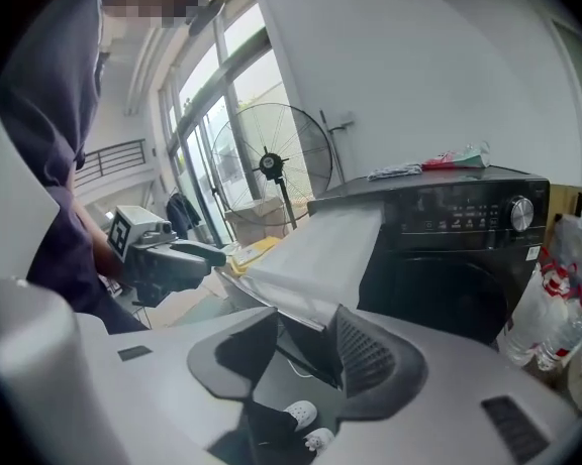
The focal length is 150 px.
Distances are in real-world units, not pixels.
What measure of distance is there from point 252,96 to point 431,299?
229.9cm

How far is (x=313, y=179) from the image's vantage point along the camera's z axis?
113.5 centimetres

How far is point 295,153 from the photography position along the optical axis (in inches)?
44.60

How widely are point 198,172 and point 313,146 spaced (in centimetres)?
256.7

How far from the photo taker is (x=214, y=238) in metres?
3.14

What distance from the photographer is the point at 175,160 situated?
306.3 centimetres

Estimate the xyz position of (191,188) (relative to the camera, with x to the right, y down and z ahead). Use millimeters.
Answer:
(-2134, -933, 2937)

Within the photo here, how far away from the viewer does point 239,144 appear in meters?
1.79

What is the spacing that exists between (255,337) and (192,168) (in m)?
3.56

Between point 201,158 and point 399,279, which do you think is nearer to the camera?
point 399,279

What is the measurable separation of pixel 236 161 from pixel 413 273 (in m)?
2.21

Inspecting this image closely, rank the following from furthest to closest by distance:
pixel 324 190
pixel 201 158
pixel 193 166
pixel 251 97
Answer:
pixel 193 166, pixel 201 158, pixel 251 97, pixel 324 190

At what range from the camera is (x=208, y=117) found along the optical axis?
197.1 cm

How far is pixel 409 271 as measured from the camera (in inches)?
10.32

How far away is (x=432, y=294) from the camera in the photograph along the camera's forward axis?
0.23 metres

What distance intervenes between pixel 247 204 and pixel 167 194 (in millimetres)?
3007

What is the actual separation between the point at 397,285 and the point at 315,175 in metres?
0.99

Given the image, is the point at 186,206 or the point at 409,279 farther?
the point at 186,206

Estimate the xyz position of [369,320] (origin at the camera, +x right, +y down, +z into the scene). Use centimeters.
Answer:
(4.4, 5.1, 7.4)

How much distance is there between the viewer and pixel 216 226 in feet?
9.82

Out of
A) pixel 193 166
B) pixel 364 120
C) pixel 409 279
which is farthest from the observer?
pixel 193 166

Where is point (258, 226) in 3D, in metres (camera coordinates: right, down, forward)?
(-0.311, -0.057, 1.442)
